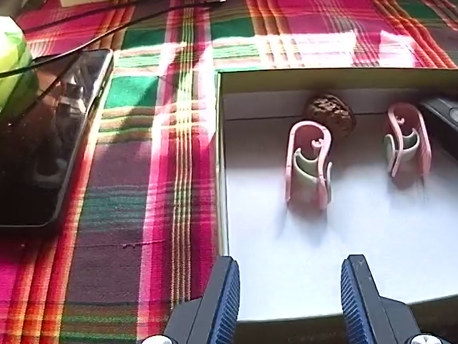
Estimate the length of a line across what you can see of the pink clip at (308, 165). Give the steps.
Real size ≈ 2.3 cm
Edge pixels: (285, 165), (331, 165)
Size in the image = 331 - 285 = 46 px
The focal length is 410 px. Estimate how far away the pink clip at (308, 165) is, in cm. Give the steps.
Depth = focal length * real size / size in the image = 410 * 2.3 / 46 = 20.5 cm
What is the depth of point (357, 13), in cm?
37.0
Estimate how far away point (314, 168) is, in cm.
20.4
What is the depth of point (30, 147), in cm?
21.2
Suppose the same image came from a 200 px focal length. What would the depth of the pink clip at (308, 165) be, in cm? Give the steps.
Depth = focal length * real size / size in the image = 200 * 2.3 / 46 = 10.0 cm
